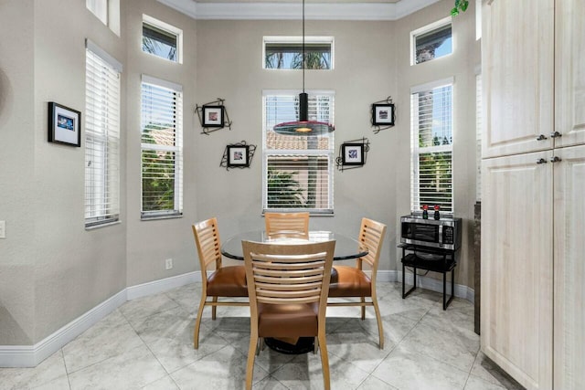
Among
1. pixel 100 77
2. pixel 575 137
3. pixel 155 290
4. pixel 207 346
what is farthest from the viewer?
pixel 155 290

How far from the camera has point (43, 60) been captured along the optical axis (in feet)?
6.81

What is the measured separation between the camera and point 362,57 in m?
3.75

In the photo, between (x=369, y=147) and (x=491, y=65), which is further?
(x=369, y=147)

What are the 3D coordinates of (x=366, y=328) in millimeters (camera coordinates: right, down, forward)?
(673, 1206, 2518)

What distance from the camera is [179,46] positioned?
360cm

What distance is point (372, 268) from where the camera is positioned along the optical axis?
2209 millimetres

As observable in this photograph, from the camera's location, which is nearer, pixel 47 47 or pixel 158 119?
pixel 47 47

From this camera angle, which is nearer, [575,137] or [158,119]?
[575,137]

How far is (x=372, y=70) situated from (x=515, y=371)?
344 cm

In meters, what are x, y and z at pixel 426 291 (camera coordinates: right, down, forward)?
(1.65, 1.19, 3.43)

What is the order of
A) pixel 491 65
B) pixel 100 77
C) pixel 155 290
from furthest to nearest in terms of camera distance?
pixel 155 290, pixel 100 77, pixel 491 65

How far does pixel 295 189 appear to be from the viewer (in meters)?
3.84

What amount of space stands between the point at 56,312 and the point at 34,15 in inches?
88.2

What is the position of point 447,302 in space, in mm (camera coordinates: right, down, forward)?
(1680, 1170, 3021)

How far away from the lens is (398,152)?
3715mm

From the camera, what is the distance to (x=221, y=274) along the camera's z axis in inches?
93.8

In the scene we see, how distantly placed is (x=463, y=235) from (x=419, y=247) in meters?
0.56

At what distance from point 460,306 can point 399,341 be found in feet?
3.76

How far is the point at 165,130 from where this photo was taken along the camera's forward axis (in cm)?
348

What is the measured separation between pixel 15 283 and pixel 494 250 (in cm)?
337

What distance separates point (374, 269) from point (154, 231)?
8.49 feet

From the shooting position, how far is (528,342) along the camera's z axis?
5.23 feet
